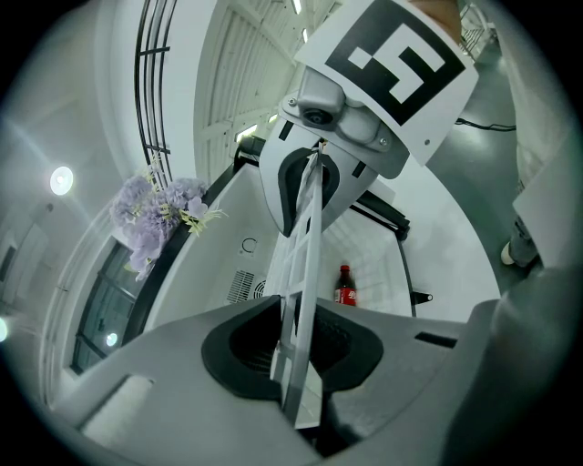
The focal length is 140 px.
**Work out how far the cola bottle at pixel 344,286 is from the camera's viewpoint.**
Roughly 37.1 cm.

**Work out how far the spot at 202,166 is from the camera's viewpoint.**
Roughly 200.3 cm.

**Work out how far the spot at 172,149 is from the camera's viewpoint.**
Roughly 156.9 cm.

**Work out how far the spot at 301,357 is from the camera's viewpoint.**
Roughly 5.8 cm.

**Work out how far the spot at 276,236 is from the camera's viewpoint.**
Roughly 41.5 cm.

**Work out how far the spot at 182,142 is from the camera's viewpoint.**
Roughly 145.5 cm.

